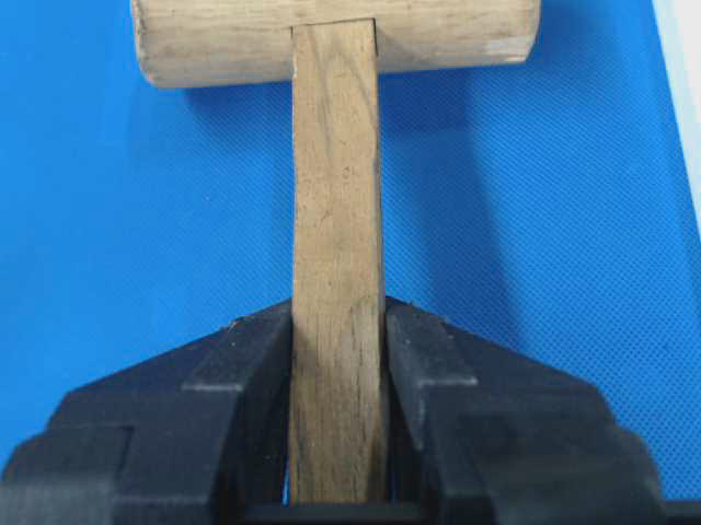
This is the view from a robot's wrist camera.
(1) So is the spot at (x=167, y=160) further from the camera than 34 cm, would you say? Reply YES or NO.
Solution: NO.
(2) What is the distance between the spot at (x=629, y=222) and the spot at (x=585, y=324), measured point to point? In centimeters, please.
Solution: ~3.2 cm.
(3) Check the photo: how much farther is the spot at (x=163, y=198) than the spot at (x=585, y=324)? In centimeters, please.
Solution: ~3.1 cm.
